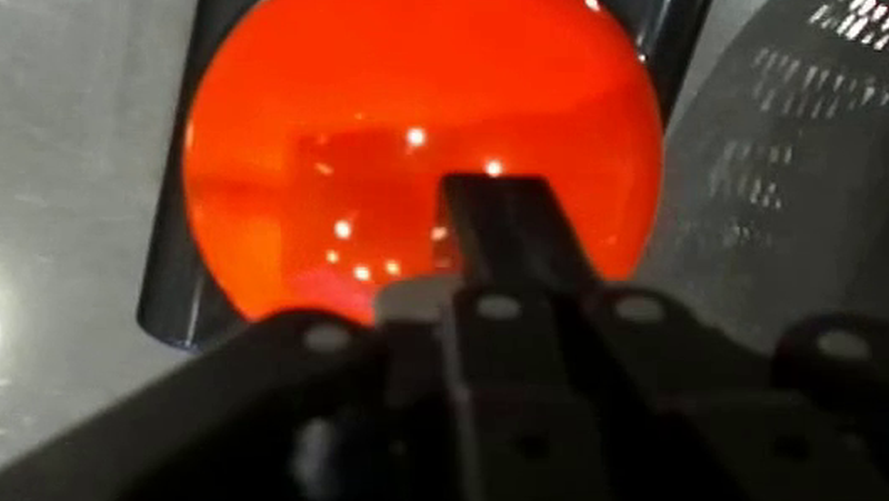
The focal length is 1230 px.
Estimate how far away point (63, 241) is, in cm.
33.2
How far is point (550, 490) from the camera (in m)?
0.092
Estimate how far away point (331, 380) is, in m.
0.114
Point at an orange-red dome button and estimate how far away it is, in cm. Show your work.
Location: (434, 63)
Endpoints: (183, 162), (651, 84)
Apparent size = sqrt((651 - 183)^2 + (162 - 84)^2) = 474 px
True size ≈ 8.0 cm
Distance = focal length * true size / apparent size = 1230 * 8.0 / 474 = 20.8 cm
